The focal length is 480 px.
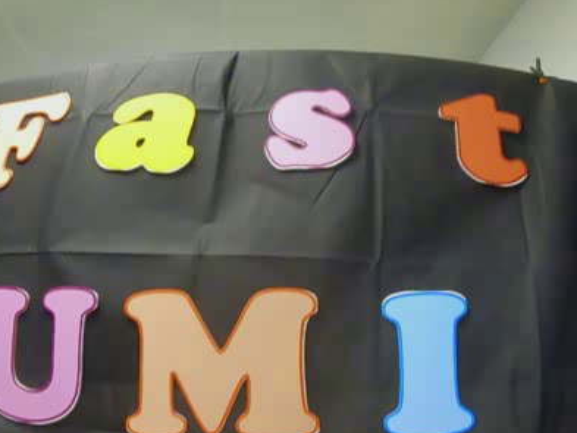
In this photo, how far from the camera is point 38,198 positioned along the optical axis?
897mm

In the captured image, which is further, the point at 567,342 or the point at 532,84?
the point at 532,84

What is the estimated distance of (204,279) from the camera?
0.823 metres

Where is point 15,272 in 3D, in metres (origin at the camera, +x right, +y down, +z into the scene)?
(-0.533, 0.091, 0.802)

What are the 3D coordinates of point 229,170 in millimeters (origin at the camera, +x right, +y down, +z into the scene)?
(-120, -109, 965)

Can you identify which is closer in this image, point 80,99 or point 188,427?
point 188,427

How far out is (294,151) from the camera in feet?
3.352

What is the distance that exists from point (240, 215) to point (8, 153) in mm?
594

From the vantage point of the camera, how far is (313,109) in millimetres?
1093

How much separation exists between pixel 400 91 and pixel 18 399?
3.697ft

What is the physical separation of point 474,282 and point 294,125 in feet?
1.820

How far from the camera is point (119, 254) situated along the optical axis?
841 mm

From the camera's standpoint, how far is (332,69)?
3.819ft

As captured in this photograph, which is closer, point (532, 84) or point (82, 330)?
point (82, 330)

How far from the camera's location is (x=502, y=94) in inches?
46.61

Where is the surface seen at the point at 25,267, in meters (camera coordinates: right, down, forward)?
(-0.511, 0.084, 0.809)

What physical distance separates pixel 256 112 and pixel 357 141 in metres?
0.242

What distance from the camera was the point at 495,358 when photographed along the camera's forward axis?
2.510 ft

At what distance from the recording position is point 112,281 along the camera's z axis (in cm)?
80.9

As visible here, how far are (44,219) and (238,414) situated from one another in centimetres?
58.3

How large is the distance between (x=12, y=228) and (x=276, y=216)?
54.6 cm
